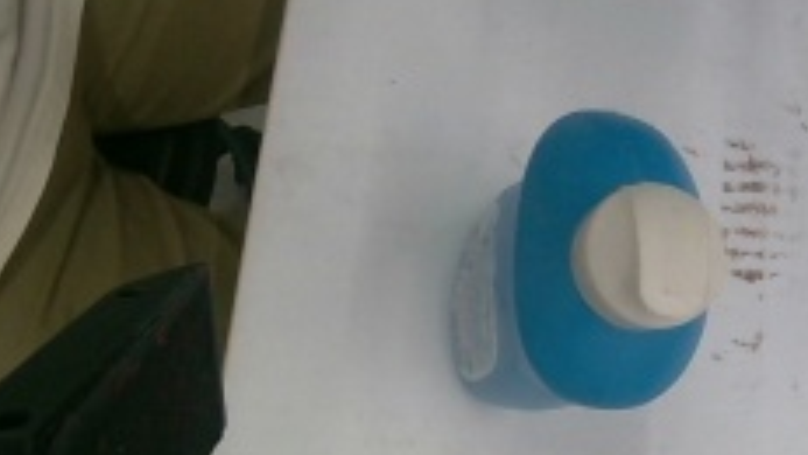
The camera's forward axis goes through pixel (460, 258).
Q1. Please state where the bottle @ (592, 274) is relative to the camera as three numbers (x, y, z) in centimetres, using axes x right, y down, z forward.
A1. (2.9, 0.4, 16.9)

